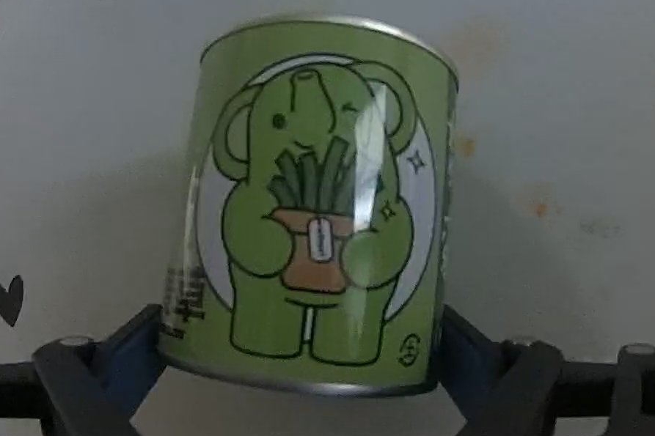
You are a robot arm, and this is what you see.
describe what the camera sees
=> A green can with a cartoon elephant holding a pot of green stalks sits between two dark gripper fingers, against a pale, stained surface.
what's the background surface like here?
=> It's a plain greyish-white surface with a few faint orange stains.
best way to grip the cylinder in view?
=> By its sides, without denting it
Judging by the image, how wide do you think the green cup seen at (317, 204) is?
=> 51 mm
